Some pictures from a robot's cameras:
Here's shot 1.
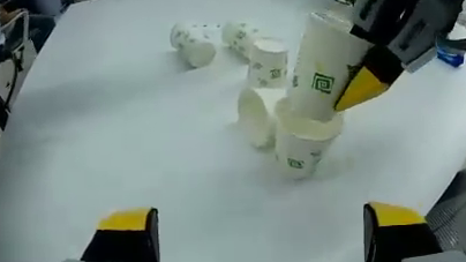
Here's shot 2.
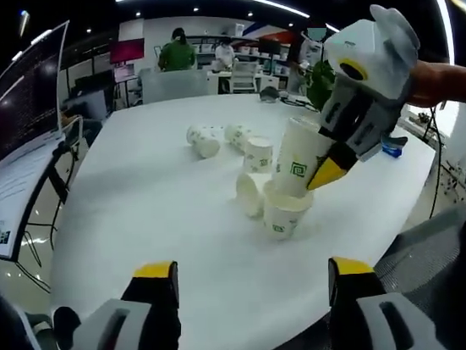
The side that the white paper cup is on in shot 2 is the right.
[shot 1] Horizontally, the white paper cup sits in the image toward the right.
